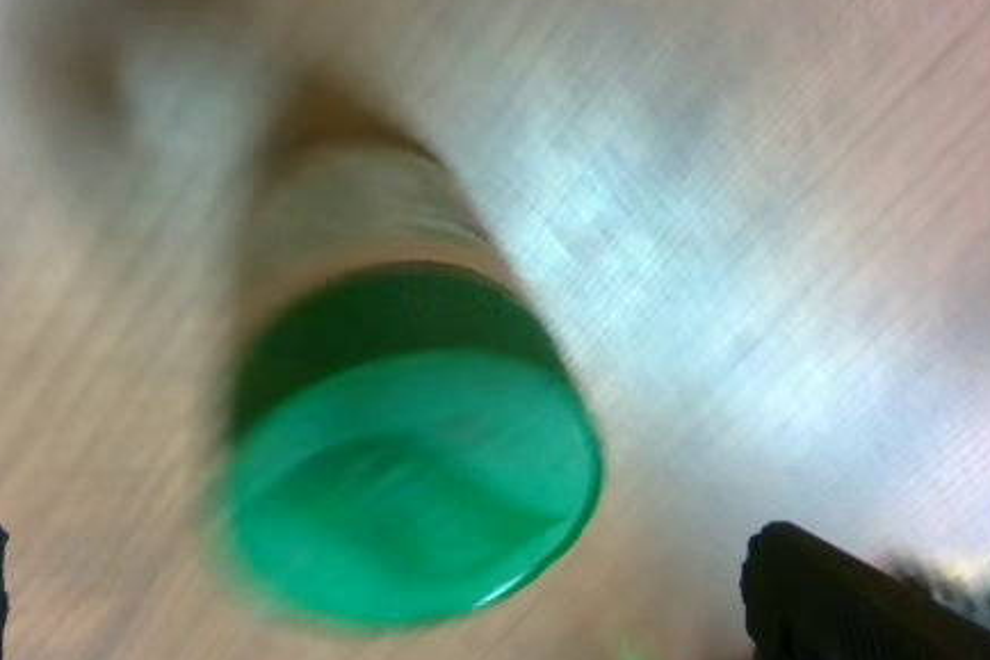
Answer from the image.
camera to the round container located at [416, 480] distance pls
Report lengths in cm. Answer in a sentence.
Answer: The camera sees the round container located at [416, 480] at a depth of 11.4 cm.
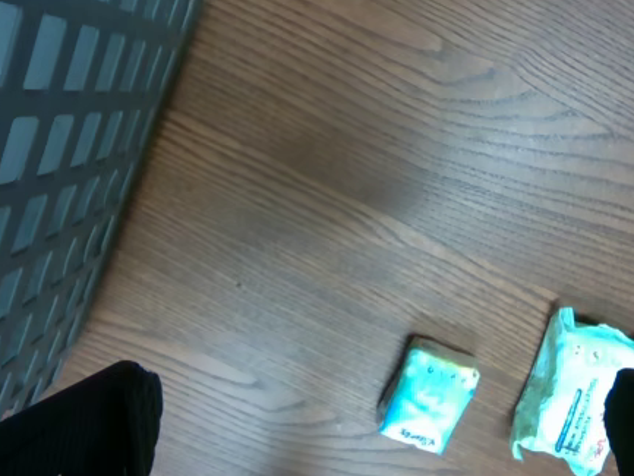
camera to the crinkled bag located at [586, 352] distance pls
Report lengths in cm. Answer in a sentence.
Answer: The camera sees the crinkled bag located at [586, 352] at a depth of 33.5 cm.
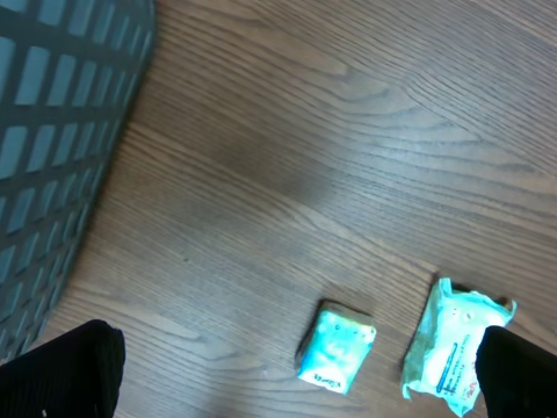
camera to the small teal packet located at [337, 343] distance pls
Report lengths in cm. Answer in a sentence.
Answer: The camera sees the small teal packet located at [337, 343] at a depth of 33.7 cm.
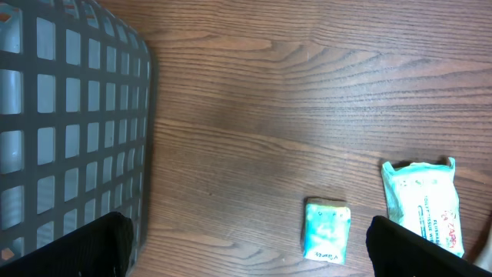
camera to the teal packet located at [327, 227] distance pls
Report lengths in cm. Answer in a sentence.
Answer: The camera sees the teal packet located at [327, 227] at a depth of 30.6 cm.
